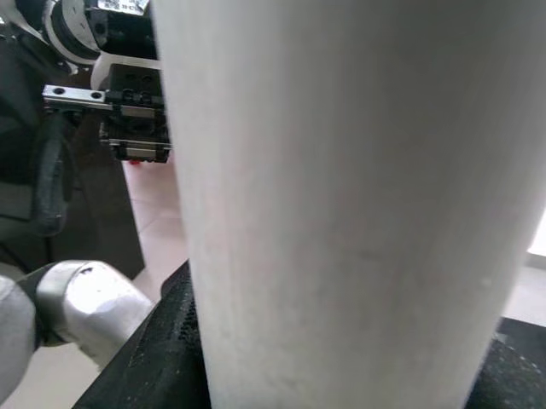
Distance (pixel (240, 72), pixel (181, 357)) (centimetres)	5.1
greater camera distance (pixel (539, 145), pixel (38, 168))	pixel (38, 168)
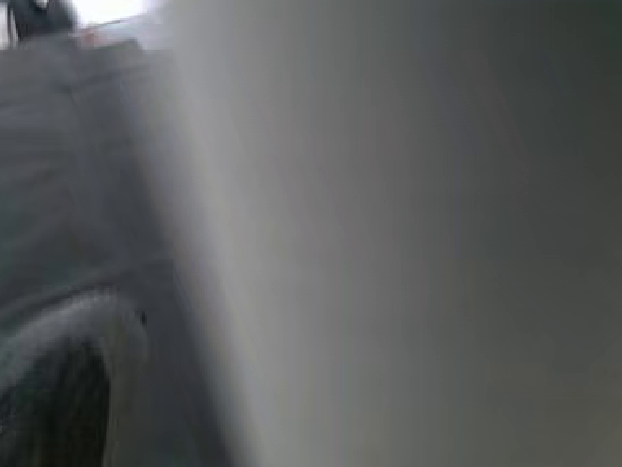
Distance (pixel (101, 422), pixel (106, 305)) (centimetres)	1.8
greater camera distance (pixel (249, 13), pixel (101, 422))	pixel (101, 422)
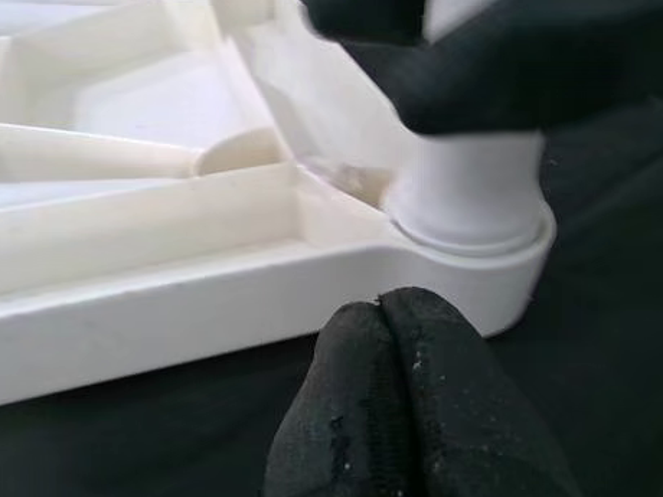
Distance (pixel (238, 157), pixel (5, 395)) (centimetres)	9.0
greater camera distance (pixel (575, 378), pixel (193, 5))	pixel (193, 5)
